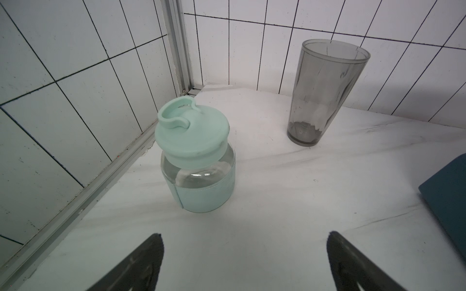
From the fingertips, the distance to the grey tumbler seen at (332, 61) comes to 19.3 centimetres.
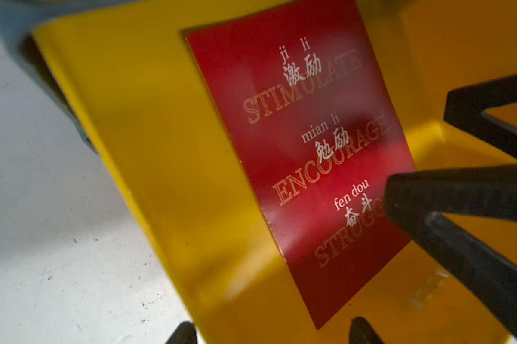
From the fingertips, the distance to the red rectangular postcard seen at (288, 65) comes to 10.6 centimetres.
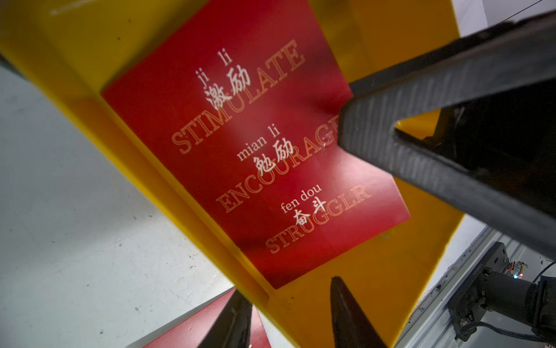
From the fingertips, the distance to the red postcard seen at (230, 102) comes to 8.8 centimetres.
